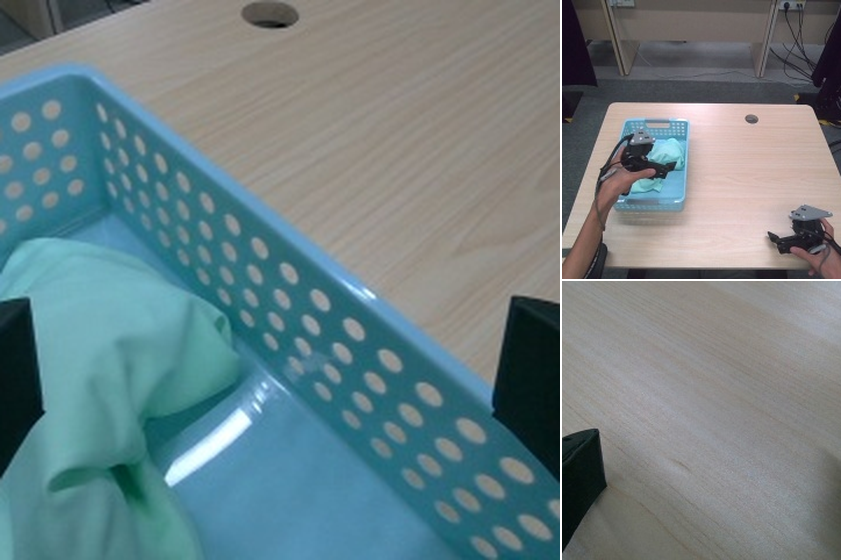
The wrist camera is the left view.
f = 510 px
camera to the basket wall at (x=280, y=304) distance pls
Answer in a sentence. From the look of it, the basket wall at (x=280, y=304) is 19.7 cm from the camera.
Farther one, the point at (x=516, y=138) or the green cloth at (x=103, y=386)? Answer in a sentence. Of the pair the point at (x=516, y=138) and the green cloth at (x=103, y=386), the one farther out is the point at (x=516, y=138).
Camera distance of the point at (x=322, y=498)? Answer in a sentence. The point at (x=322, y=498) sits 20.3 cm from the camera.
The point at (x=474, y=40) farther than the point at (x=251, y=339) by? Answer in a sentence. Depth-wise, the point at (x=474, y=40) exceeds the point at (x=251, y=339) by 20.5 cm.
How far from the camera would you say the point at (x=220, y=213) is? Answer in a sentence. The camera depth at the point at (x=220, y=213) is 19.5 cm.
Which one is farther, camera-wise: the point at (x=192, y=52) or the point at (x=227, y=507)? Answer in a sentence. Depth comparison of the point at (x=192, y=52) and the point at (x=227, y=507): the farther is the point at (x=192, y=52).
